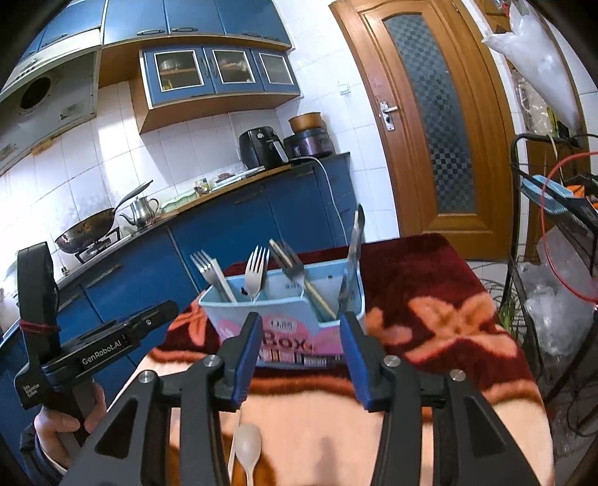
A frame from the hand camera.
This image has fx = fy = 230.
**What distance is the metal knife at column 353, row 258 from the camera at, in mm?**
227 mm.

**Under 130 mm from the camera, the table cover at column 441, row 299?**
No.

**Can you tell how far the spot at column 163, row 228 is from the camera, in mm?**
687 mm.

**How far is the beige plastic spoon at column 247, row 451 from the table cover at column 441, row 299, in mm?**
303 mm.

